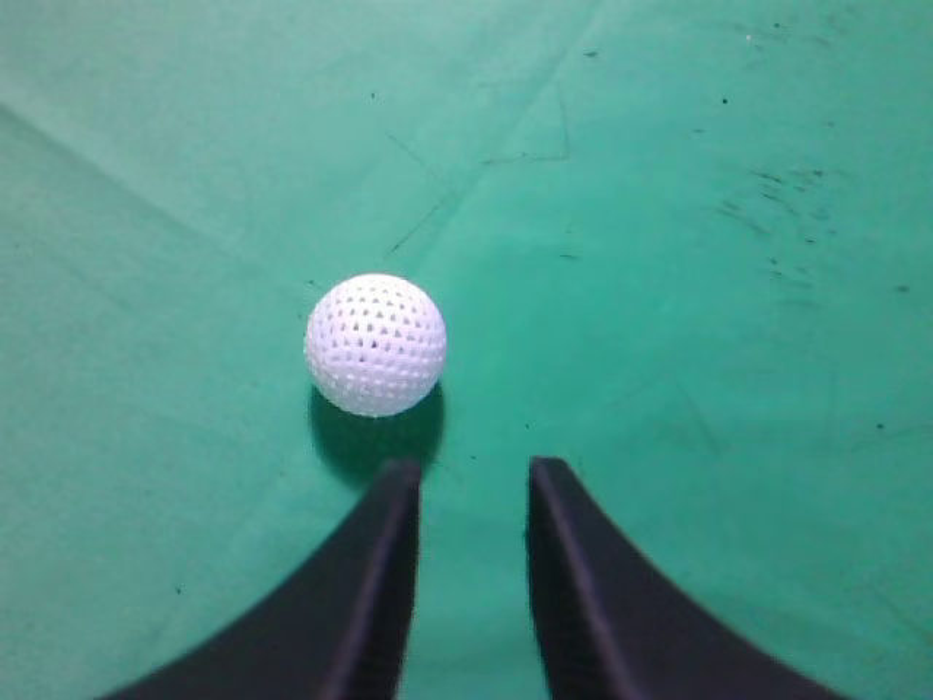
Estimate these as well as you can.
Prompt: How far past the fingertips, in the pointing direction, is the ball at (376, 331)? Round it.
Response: 7 cm from the fingertips.

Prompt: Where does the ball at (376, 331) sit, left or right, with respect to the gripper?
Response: Left, judging by the image.

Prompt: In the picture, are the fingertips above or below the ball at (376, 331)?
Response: The fingertips appear below the ball at (376, 331) in the picture.

